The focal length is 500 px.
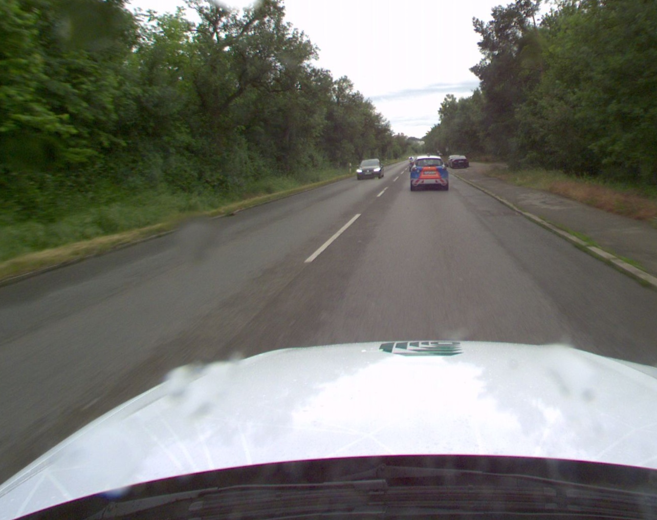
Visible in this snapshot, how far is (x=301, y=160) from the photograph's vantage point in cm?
3904

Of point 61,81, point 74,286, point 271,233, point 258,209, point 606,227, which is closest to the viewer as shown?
point 74,286

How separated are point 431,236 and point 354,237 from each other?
1452 millimetres

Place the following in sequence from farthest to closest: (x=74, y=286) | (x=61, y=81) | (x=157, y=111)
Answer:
1. (x=157, y=111)
2. (x=61, y=81)
3. (x=74, y=286)

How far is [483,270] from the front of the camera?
643 cm

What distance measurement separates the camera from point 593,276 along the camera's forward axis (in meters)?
5.84

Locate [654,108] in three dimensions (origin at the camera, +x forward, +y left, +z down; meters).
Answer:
(11.03, -8.27, -3.63)

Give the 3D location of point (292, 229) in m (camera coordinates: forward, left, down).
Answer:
(11.48, 0.75, -0.70)

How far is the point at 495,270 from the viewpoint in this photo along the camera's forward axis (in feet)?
21.2

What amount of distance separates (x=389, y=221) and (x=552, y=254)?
509cm

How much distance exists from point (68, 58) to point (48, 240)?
6.41m

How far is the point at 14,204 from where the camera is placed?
13.8 m

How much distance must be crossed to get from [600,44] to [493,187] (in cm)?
877

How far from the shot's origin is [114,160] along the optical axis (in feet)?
63.6

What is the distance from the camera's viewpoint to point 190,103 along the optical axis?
2410 cm

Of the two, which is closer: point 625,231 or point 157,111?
point 625,231

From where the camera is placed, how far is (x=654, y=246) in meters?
7.04

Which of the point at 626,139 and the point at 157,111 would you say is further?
the point at 157,111

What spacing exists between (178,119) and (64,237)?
40.6ft

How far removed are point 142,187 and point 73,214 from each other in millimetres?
5353

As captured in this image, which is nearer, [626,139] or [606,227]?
[606,227]

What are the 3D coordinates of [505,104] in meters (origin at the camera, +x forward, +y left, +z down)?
(29.23, -11.25, -9.54)

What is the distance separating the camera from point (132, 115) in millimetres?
19461
